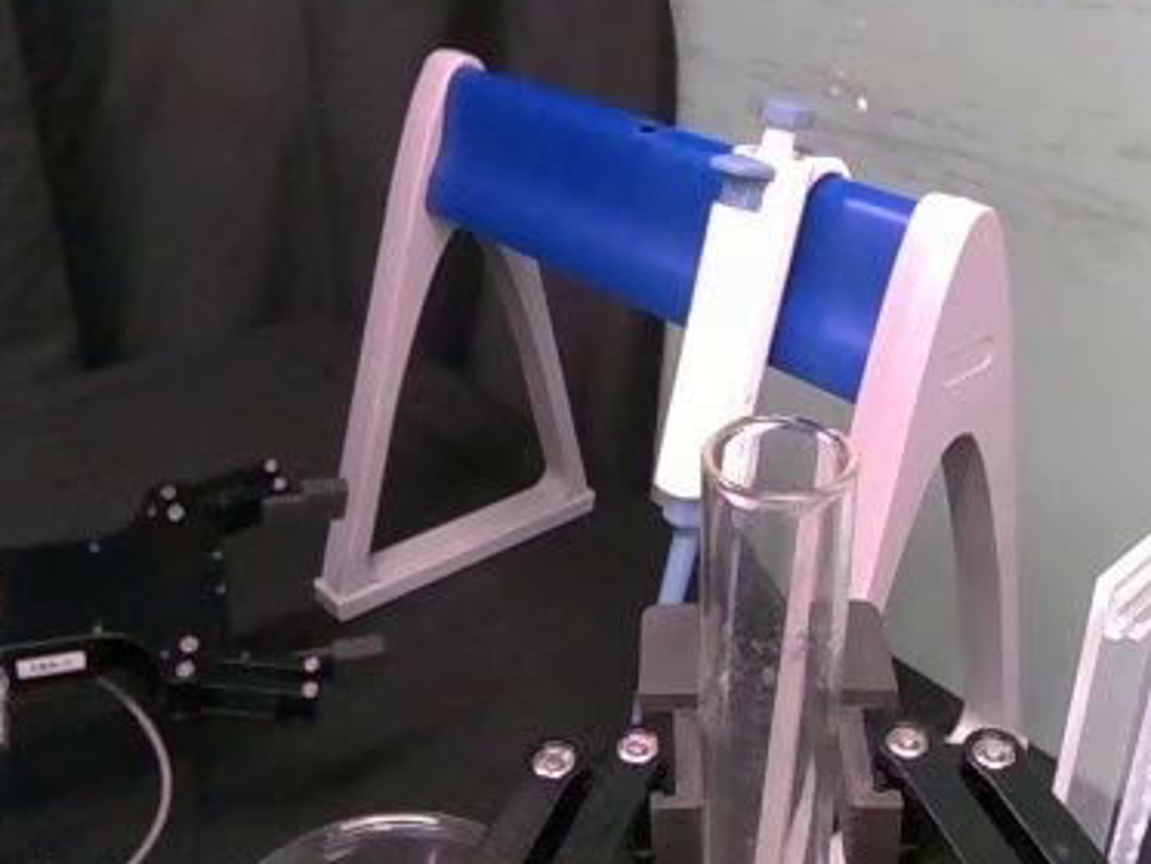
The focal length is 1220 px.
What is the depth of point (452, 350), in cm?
109.2
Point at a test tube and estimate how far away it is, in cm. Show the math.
Position in the image: (776, 470)
Edges: (702, 653), (841, 655)
Size in the image = sqrt((841 - 702)^2 + (655 - 653)^2) = 139 px
Physical size: about 1.6 cm
Depth = focal length * physical size / size in the image = 1220 * 1.6 / 139 = 14.0 cm
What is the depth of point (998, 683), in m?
0.504
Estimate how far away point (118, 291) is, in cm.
87.8
